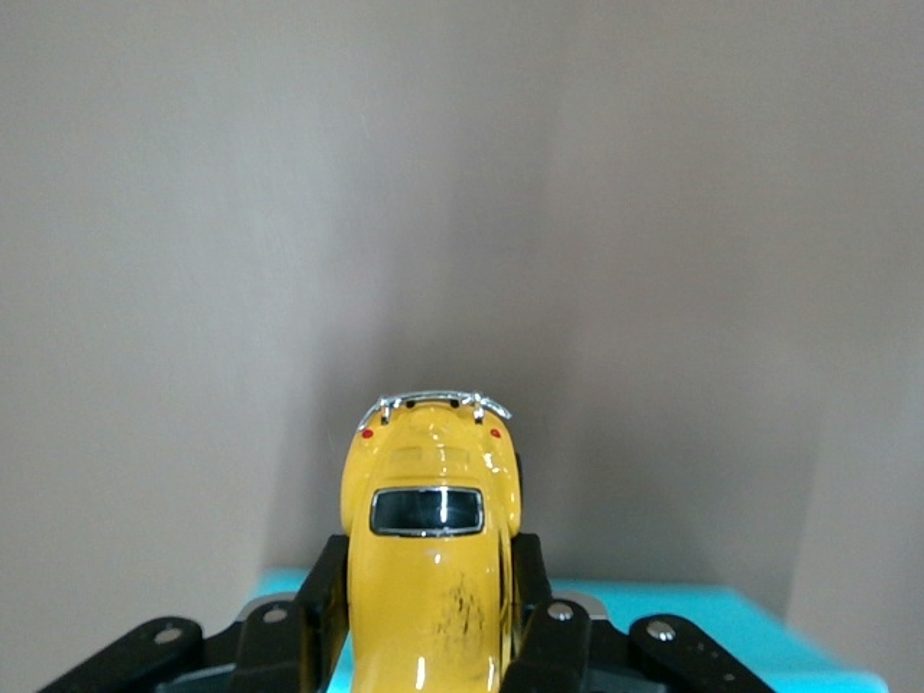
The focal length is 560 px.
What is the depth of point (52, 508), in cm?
28.1
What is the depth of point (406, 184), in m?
0.296
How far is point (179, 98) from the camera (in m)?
0.272
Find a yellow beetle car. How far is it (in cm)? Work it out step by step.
Pixel: (430, 469)
Endpoints: (350, 542), (510, 542)
Size in pixels = 510 - 350 = 160 px
Real size ~ 3.8 cm
Depth = focal length * real size / size in pixels = 560 * 3.8 / 160 = 13.3 cm
